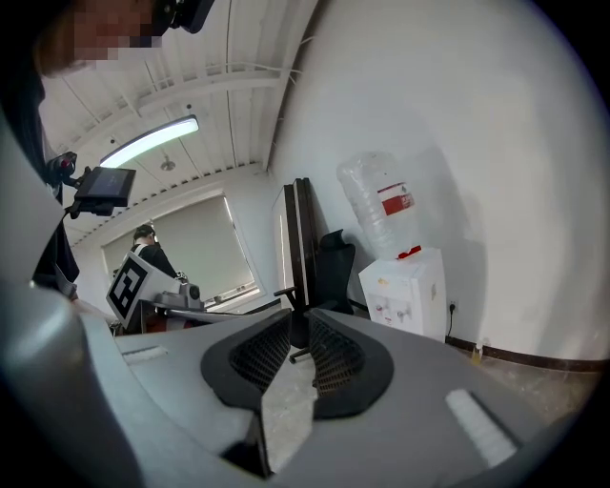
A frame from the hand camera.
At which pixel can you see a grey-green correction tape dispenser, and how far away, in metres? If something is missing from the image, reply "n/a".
n/a
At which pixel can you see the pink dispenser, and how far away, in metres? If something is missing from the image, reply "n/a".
n/a
